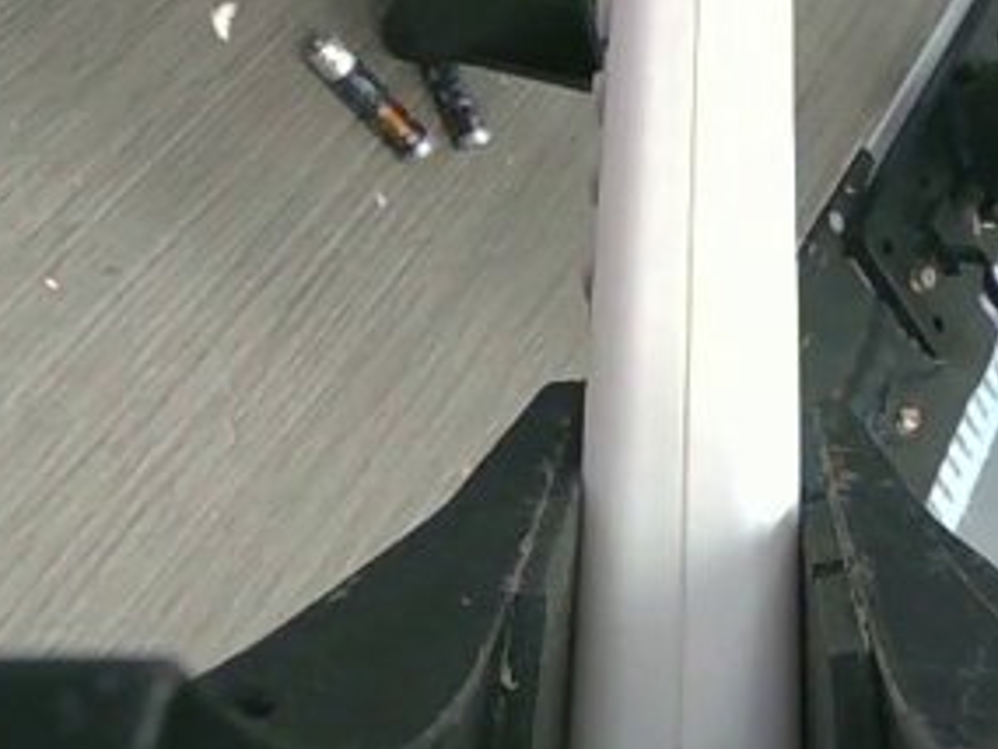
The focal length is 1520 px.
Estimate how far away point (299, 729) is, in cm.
6.9
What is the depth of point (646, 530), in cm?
10.7
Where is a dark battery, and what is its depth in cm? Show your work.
Position in the image: (344, 71)
Edges: (310, 39), (427, 155)
Size in pixels = sqrt((427 - 310)**2 + (155 - 39)**2) = 165 px
True size ~ 4.5 cm
Distance = focal length * true size / size in pixels = 1520 * 4.5 / 165 = 41.5 cm
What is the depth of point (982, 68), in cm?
62.7
